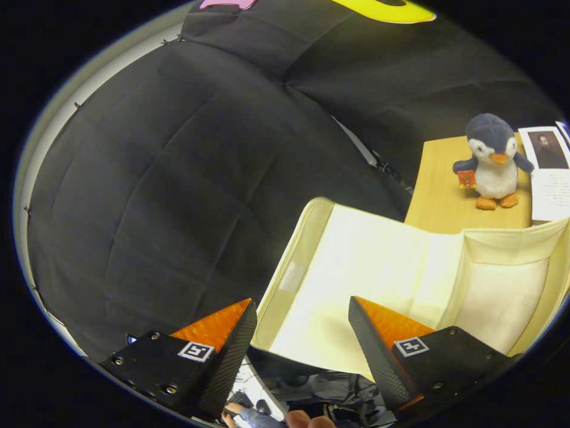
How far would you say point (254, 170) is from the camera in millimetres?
634

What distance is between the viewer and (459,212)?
12.68 inches

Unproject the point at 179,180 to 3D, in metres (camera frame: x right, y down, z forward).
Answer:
(-0.328, -0.121, 0.542)

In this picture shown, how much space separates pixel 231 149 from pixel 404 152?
26.72 inches

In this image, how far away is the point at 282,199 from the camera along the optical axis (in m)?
0.68

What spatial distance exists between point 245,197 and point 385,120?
58.8 centimetres

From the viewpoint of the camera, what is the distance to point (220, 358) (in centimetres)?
6.2

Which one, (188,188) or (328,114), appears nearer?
(188,188)

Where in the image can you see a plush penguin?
(490,162)

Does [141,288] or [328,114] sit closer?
[141,288]

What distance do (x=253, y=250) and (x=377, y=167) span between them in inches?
28.18

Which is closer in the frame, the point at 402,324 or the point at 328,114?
the point at 402,324

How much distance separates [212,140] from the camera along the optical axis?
0.57 m

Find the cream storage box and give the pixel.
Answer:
(505, 287)

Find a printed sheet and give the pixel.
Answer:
(557,179)

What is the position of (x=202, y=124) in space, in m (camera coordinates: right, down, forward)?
(-0.277, -0.340, 0.551)

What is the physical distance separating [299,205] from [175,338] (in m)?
0.65

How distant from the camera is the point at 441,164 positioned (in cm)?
43.1

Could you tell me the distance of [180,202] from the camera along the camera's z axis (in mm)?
548

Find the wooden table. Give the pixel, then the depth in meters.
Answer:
[439, 197], 0.392 meters

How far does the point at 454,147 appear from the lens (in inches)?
15.85
